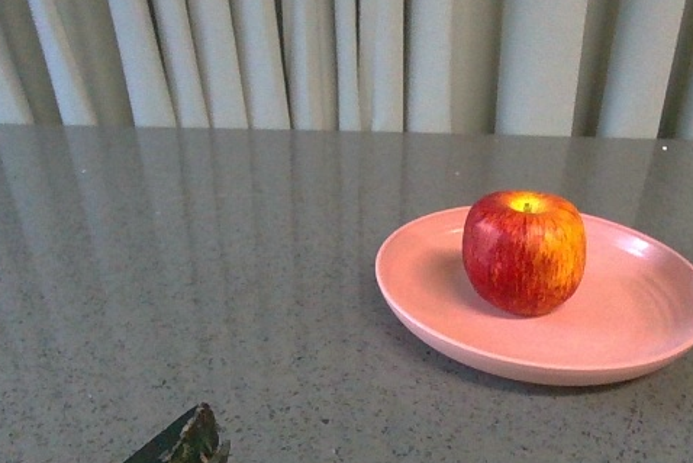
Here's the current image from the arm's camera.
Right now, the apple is 21.9 cm from the gripper tips.
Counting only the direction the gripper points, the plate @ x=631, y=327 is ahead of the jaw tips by 19.9 cm.
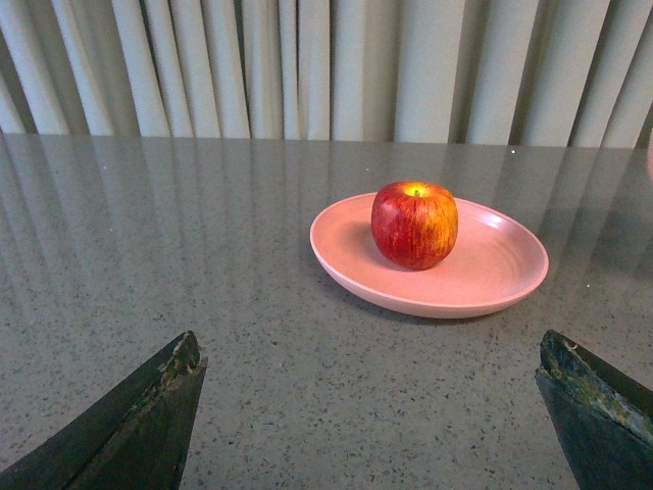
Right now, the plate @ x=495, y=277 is 26.4 cm from the gripper tips.
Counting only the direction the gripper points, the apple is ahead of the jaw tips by 20.0 cm.
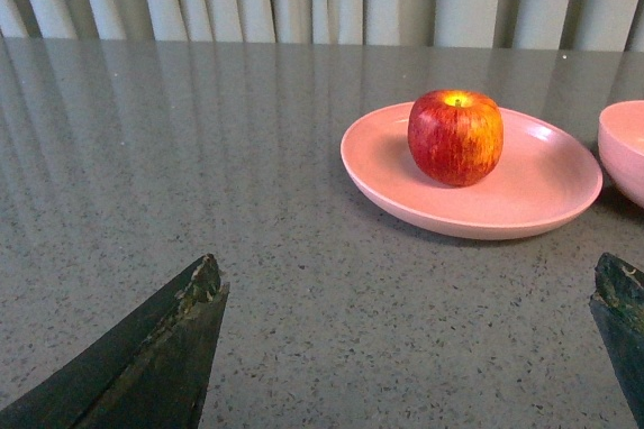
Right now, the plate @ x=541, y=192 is 26.6 cm from the gripper tips.
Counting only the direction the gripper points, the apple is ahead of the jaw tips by 20.1 cm.
